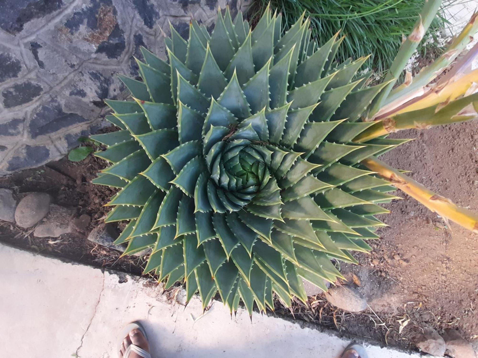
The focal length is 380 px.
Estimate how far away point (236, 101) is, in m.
0.80
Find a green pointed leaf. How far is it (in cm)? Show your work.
Pixel: (279, 80)
Edge pixels: (274, 107), (290, 48)
Size in pixels = sqrt((290 - 274)^2 + (107 - 48)^2) = 61 px
Actual size ≈ 13.5 cm
Distance = focal length * actual size / size in pixels = 380 * 13.5 / 61 = 84.1 cm
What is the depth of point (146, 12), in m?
1.19
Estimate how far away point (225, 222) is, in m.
0.83
